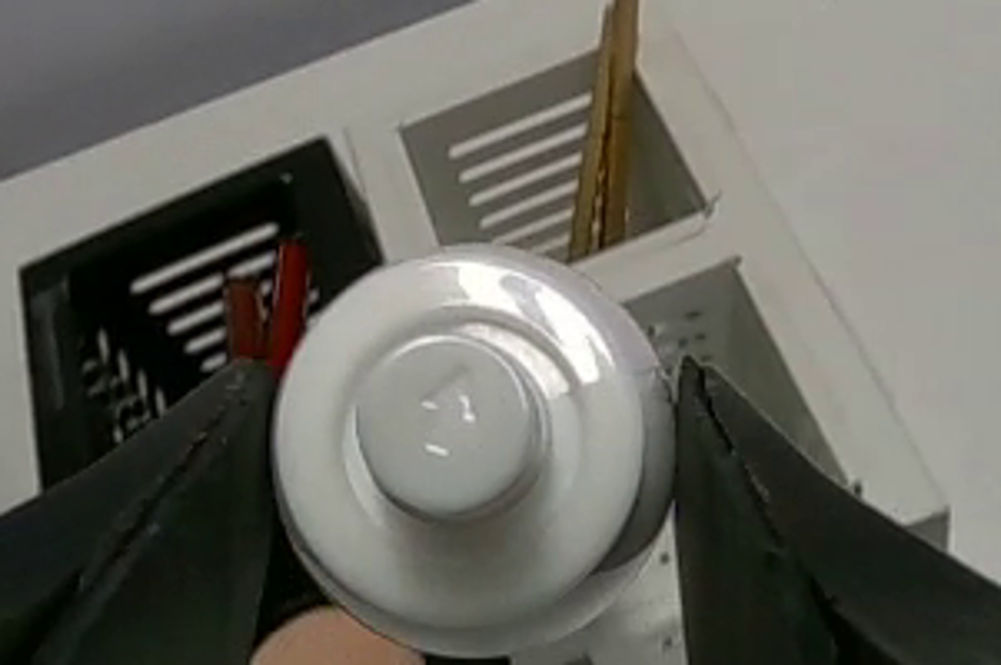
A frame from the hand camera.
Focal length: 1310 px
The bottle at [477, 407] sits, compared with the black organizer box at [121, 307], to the right in the photo.
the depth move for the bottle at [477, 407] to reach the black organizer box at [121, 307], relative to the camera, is farther
